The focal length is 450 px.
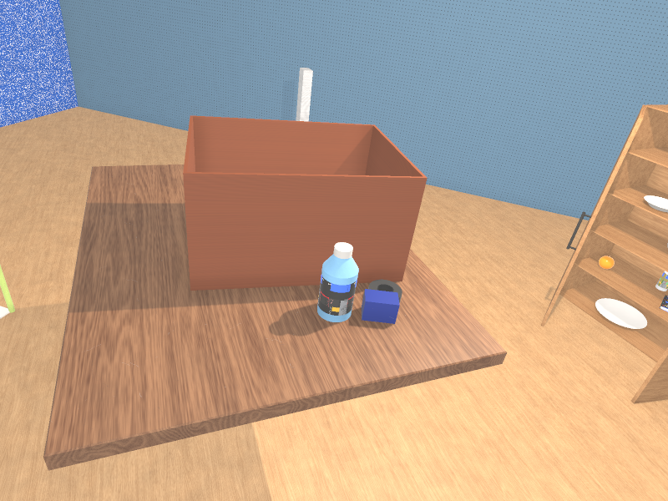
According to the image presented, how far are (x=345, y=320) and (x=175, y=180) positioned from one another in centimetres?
65.2

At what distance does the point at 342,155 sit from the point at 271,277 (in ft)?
1.22

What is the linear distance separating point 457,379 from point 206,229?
1278mm

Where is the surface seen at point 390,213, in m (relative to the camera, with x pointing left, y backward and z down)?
(-0.100, -0.792, -0.066)

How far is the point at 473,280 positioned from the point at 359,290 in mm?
1583

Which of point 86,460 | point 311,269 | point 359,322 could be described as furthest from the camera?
point 311,269

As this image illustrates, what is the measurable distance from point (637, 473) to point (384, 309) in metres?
1.27

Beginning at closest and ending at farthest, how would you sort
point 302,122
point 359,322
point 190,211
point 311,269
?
point 190,211
point 359,322
point 311,269
point 302,122

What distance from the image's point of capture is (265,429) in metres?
1.41

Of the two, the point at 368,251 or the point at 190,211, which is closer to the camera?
the point at 190,211

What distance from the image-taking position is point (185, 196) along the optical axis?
690 millimetres

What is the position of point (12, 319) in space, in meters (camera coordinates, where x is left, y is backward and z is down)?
(1.208, -1.678, 0.259)

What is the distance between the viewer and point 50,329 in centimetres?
165.8

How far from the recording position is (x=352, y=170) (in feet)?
3.47

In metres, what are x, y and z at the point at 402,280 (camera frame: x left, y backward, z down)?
(-0.135, -0.885, 0.060)

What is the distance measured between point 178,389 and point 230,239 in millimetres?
255

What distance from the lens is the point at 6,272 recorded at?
6.243 feet

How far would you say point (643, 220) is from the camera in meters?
2.14

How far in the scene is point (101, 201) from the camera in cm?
101.6

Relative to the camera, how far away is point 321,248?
799 mm

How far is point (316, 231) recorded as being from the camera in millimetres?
778
